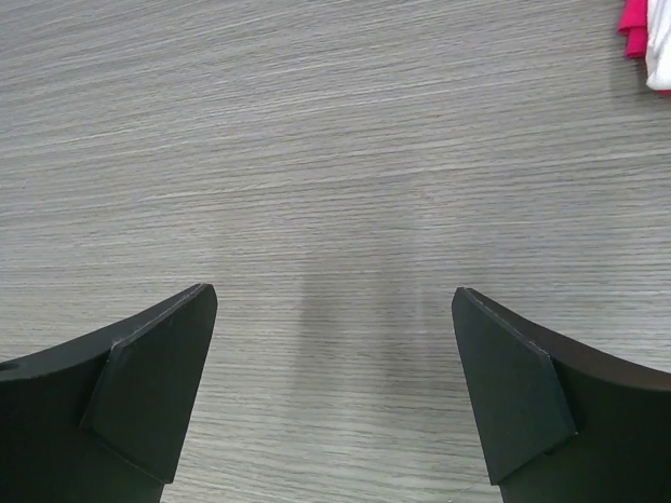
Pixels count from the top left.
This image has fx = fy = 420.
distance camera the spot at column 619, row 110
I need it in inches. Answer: 7.9in
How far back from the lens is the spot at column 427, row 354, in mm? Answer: 203mm
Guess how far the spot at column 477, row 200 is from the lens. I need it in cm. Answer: 21.1cm
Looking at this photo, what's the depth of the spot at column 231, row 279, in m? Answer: 0.243m
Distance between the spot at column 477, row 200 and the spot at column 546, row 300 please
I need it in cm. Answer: 5.8cm
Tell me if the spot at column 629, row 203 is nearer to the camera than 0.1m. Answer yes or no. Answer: No
